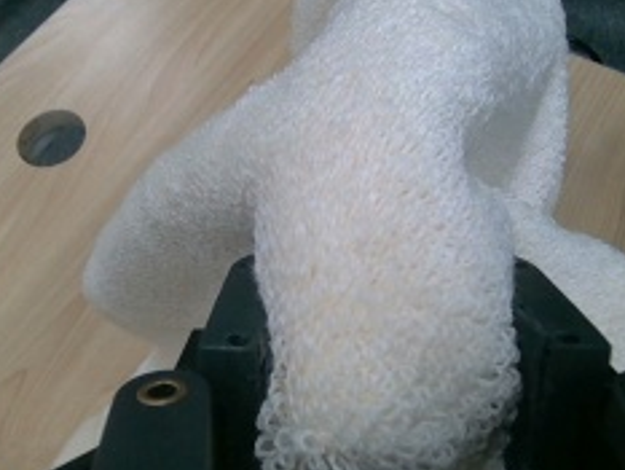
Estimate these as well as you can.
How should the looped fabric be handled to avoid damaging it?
Grip it gently and avoid snagging the loops.
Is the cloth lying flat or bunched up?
Bunched up
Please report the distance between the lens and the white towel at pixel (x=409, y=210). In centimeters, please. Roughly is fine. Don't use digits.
eight centimetres
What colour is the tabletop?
The tabletop is a light wood brown.
